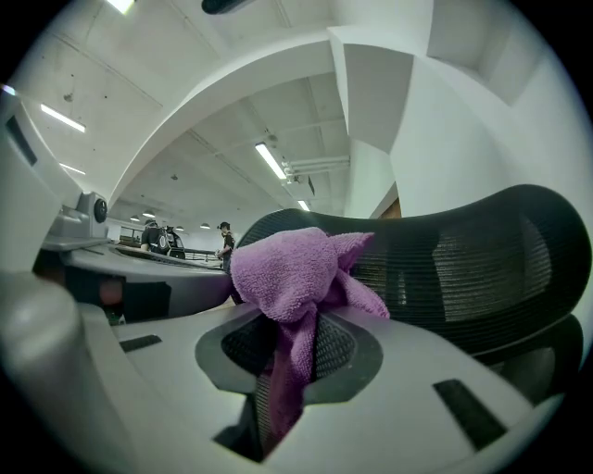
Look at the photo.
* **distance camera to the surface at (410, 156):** 33.2 cm
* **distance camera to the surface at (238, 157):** 302.8 cm
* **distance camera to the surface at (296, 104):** 167.5 cm
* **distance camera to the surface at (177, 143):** 222.6 cm
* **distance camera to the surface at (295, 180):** 326.2 cm
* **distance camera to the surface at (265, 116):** 192.5 cm
